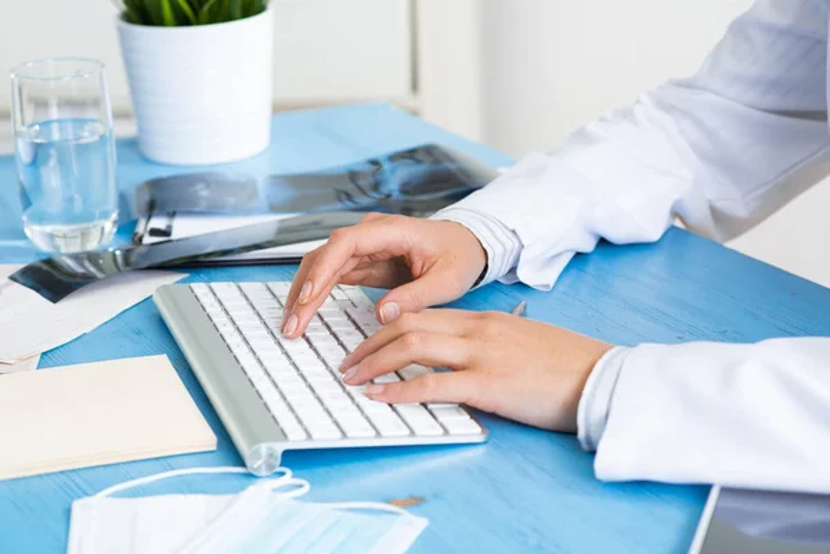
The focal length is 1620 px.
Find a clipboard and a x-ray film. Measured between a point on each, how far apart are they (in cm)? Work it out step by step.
Clipboard: at (219, 223), depth ≈ 125.0 cm
X-ray film: at (327, 186), depth ≈ 130.9 cm
Difference across the image ≈ 8.6 cm
Depth difference = 130.9 - 125.0 = 5.9 cm
Straight-line distance = sqrt(difference across the image^2 + depth difference^2) = sqrt(8.6^2 + 5.9^2) = 10.4 cm
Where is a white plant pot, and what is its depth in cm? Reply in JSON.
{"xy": [201, 89], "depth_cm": 135.0}
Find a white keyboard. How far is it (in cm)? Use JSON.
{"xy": [314, 371], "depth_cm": 99.6}
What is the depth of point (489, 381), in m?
0.966
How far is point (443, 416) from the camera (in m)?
0.962
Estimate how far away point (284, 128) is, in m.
1.503
